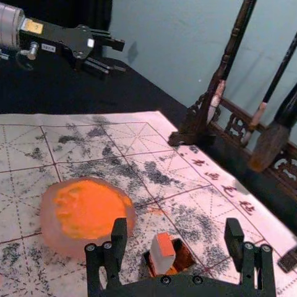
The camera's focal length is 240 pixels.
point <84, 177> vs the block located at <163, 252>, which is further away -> My answer is point <84, 177>.
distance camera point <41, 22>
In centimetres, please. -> Around 35.6 cm.
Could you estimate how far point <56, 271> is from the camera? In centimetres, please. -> It's about 20.9 cm away.
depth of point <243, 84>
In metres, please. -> It's 0.479 m away.
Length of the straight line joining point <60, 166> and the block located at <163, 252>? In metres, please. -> It's about 0.212 m.
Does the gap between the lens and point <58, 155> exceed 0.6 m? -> nope
